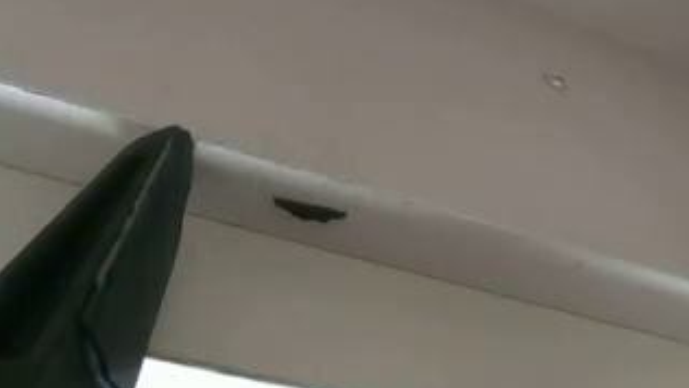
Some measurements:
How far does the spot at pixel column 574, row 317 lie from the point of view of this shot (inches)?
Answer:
6.4 in
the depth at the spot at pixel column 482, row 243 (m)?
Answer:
0.150 m
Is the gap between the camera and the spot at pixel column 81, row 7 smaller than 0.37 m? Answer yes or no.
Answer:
yes
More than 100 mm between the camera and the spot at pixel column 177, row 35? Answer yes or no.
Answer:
yes
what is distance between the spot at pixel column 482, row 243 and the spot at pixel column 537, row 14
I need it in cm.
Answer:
12.6 cm
